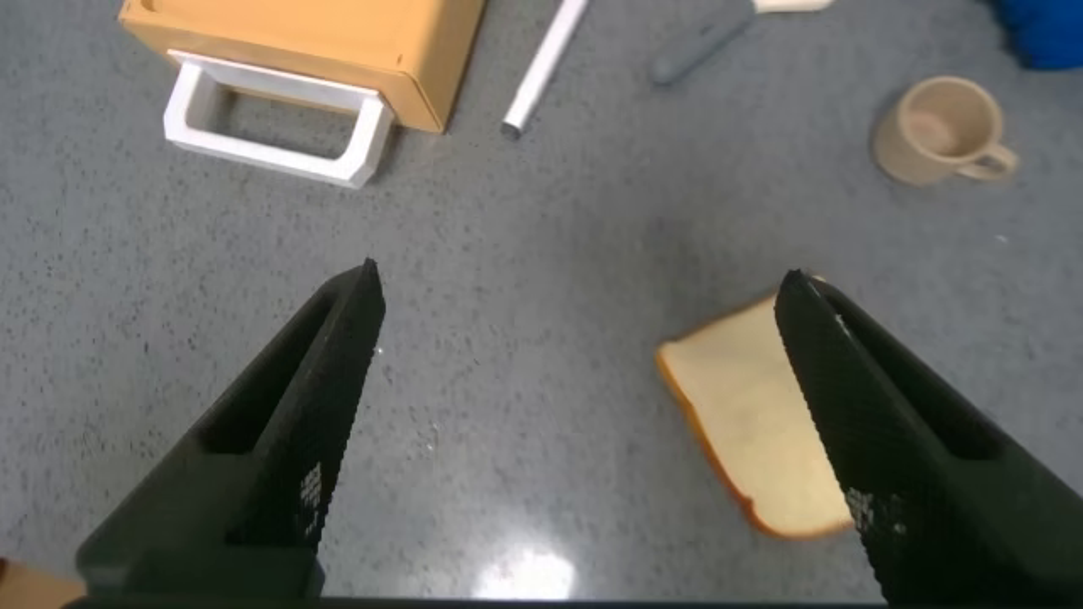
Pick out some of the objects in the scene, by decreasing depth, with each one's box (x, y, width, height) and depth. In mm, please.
- white marker: [501, 0, 88, 139], 366 mm
- gray handled utensil: [650, 0, 184, 85], 363 mm
- beige mug: [873, 76, 146, 110], 336 mm
- bread slice: [657, 298, 194, 240], 322 mm
- orange box with white handle: [120, 0, 364, 188], 309 mm

